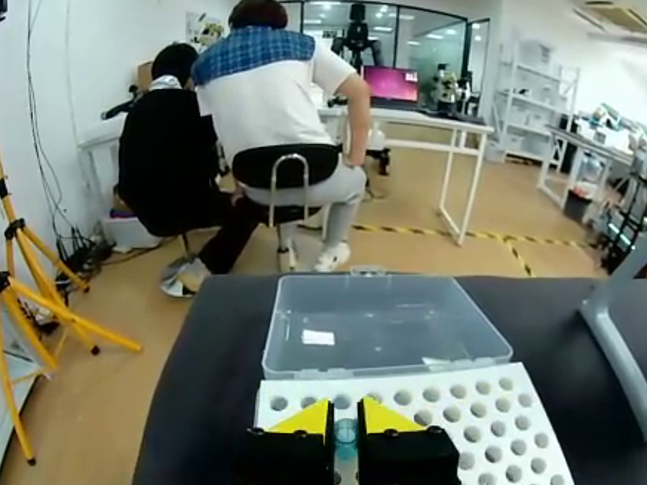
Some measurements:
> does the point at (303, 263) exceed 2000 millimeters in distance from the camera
Nope.
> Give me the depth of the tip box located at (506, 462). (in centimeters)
8.6
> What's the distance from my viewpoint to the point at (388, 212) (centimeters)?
215.2
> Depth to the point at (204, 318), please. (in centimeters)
24.5
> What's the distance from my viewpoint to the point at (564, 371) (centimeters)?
18.8
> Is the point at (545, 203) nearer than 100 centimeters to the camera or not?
Nope.
